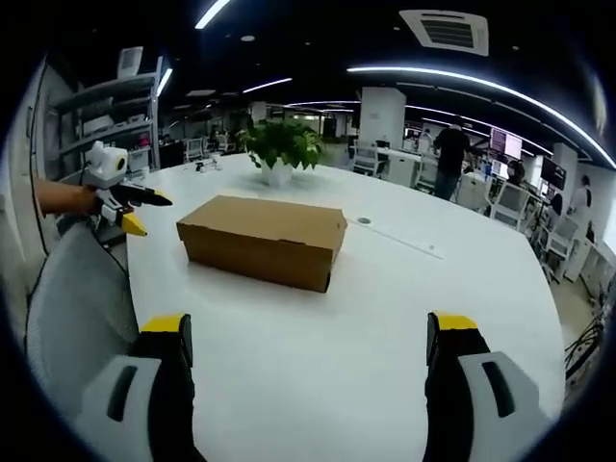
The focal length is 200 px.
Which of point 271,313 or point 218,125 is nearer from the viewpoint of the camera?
point 271,313

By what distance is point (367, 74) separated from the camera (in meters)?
3.864

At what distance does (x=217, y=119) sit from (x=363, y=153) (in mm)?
5004

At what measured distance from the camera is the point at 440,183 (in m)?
2.323

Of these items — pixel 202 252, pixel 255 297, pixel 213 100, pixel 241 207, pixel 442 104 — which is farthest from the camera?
pixel 213 100

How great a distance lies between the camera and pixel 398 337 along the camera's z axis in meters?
0.241

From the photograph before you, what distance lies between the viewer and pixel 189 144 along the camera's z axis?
4301 mm

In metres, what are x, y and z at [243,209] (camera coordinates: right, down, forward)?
(-0.131, -0.037, 0.396)

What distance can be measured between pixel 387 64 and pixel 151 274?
477.2 cm

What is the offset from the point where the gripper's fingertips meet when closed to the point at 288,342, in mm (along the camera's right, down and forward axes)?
(-38, 96, 110)

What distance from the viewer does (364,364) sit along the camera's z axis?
20.7 centimetres

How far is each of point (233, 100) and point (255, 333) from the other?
280.47 inches

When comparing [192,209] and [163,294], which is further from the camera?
[192,209]

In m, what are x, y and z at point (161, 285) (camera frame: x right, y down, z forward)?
(-0.277, 0.109, 0.296)

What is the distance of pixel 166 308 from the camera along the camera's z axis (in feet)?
0.836

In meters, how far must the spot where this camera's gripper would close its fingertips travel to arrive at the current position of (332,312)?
0.179

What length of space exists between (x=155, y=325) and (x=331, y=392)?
0.200 metres

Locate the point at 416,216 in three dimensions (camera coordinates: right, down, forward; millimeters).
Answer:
(378, -41, 642)

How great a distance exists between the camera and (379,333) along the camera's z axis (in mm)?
250

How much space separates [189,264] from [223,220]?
131 mm

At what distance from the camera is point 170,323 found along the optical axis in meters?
0.079

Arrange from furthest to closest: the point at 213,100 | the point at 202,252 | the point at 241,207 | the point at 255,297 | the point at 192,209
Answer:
the point at 213,100 → the point at 192,209 → the point at 241,207 → the point at 202,252 → the point at 255,297

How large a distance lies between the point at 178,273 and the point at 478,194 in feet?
10.432

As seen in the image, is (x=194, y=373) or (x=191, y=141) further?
(x=191, y=141)

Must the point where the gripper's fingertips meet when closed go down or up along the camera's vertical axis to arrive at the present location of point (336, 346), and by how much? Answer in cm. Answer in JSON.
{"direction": "down", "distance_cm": 10.1}

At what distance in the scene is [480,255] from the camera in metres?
0.424

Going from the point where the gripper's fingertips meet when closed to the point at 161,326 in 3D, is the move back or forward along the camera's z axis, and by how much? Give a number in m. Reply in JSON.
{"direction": "back", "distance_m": 0.053}
